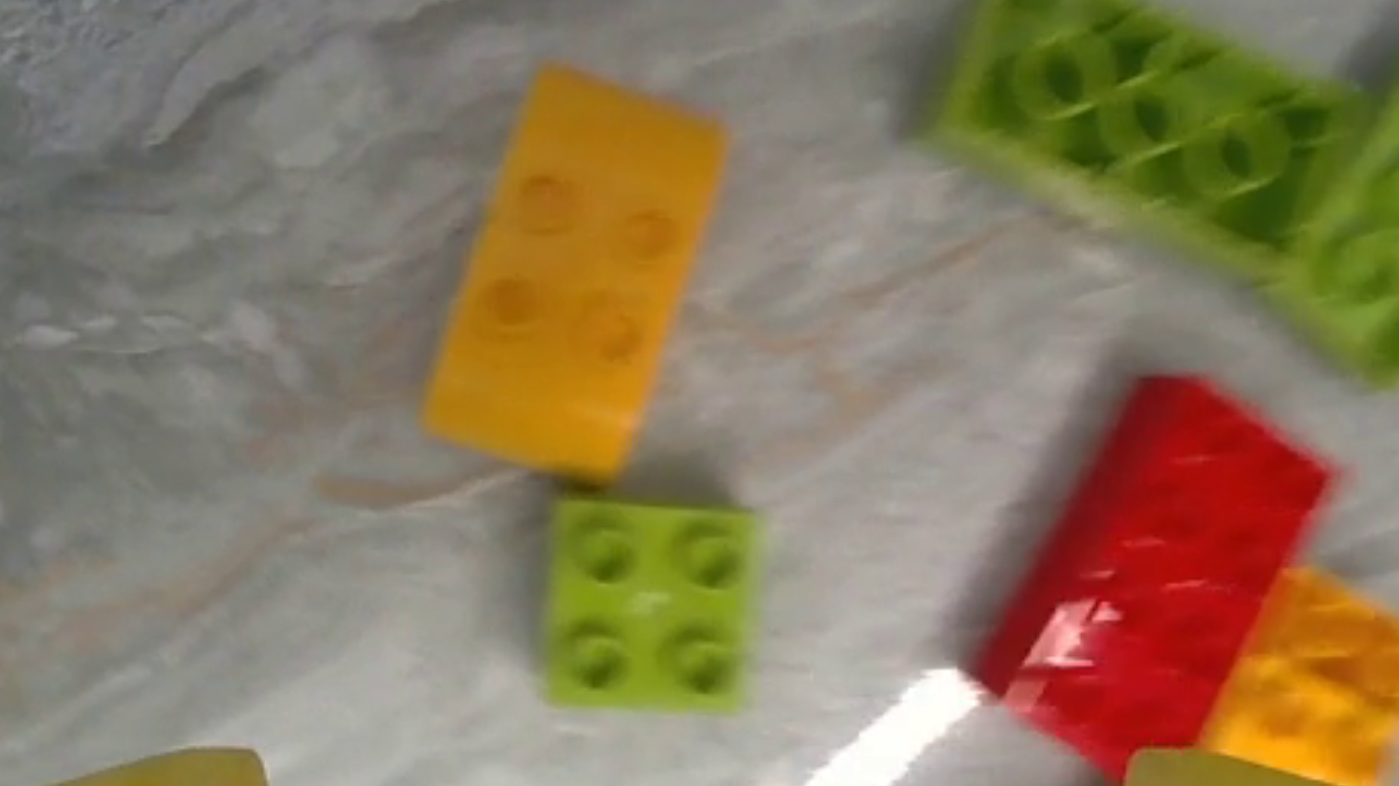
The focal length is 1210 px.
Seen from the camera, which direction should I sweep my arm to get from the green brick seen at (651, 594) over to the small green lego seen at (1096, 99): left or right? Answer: right
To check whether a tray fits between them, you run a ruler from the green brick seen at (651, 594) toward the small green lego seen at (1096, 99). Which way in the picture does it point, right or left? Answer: right
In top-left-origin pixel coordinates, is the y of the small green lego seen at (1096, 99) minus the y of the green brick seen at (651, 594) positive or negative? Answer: negative
